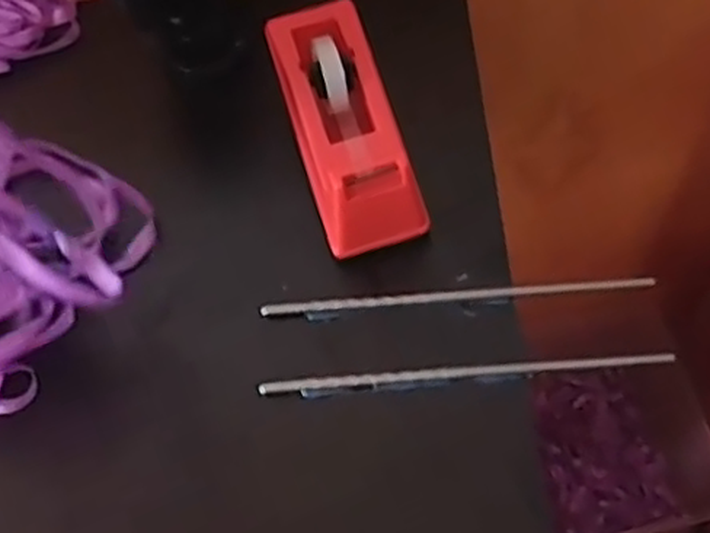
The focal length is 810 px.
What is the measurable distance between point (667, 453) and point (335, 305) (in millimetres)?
828

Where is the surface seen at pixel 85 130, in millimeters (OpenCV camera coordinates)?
(-212, -107, 647)

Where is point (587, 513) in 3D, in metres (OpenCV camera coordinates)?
(0.325, 0.345, 1.125)

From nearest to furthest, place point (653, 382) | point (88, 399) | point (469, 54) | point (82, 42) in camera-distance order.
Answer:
point (88, 399) < point (469, 54) < point (82, 42) < point (653, 382)

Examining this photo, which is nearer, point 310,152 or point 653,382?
point 310,152

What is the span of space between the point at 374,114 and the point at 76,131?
0.28m

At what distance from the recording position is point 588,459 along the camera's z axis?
3.698ft

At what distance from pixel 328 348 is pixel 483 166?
15.7 cm

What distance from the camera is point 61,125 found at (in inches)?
25.14

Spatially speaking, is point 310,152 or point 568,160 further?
point 568,160

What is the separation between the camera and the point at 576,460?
1134 millimetres

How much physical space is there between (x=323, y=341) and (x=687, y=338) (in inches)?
32.90

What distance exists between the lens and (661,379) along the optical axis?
1.07 m

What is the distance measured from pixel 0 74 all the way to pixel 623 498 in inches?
37.10

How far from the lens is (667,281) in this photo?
1126mm

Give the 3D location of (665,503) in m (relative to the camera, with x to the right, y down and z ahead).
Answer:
(0.437, 0.332, 1.127)

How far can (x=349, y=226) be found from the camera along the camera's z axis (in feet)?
1.53

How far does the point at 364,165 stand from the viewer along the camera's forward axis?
44.3cm

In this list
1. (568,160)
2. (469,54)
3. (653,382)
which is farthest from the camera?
(653,382)

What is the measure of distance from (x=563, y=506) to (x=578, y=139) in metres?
0.53

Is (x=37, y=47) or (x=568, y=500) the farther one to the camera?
(x=568, y=500)

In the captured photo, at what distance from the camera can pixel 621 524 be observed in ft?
3.68

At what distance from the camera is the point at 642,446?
3.735 ft
